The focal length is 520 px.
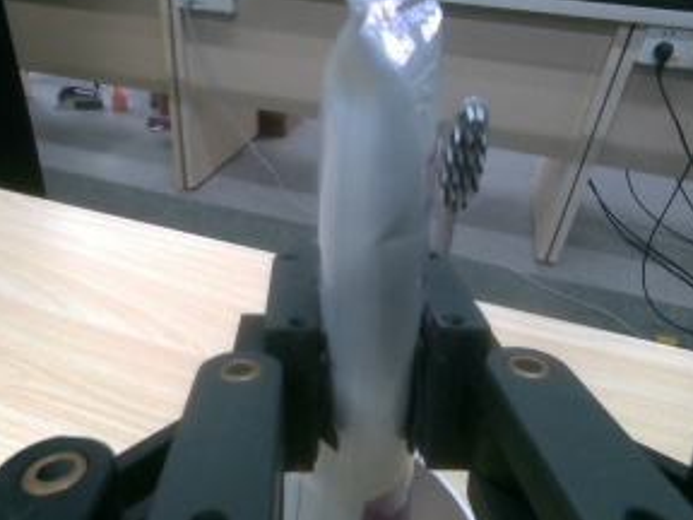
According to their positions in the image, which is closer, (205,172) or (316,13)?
(316,13)

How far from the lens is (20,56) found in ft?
5.369

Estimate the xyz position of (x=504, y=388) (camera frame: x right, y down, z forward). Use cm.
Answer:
(2.0, 1.6, 6.8)

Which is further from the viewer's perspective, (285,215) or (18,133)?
(285,215)

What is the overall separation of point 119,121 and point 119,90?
225 mm

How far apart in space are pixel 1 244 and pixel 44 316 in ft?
0.336

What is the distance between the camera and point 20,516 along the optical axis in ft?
0.157

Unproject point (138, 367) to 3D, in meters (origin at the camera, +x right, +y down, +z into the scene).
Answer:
(-0.120, 0.062, 0.295)

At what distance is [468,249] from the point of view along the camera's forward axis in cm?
163.2

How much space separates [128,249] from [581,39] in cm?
125.6

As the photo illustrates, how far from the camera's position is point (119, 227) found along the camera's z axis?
409mm

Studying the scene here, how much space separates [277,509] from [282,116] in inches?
86.68

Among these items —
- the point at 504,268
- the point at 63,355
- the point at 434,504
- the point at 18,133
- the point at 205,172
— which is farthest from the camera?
the point at 205,172

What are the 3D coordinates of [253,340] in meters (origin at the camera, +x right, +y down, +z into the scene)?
(-0.014, 0.012, 0.079)

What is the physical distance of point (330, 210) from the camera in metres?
0.069

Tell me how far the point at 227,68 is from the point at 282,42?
0.649ft

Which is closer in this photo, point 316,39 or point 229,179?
point 316,39

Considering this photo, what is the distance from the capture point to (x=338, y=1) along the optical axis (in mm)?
1347

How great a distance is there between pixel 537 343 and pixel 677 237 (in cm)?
174.1

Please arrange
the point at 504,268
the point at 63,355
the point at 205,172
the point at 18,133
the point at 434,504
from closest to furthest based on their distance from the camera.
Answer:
the point at 434,504 < the point at 63,355 < the point at 18,133 < the point at 504,268 < the point at 205,172

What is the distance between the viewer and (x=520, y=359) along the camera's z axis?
75mm

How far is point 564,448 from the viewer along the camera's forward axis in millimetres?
58

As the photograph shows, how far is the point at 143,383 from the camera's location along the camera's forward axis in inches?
11.23
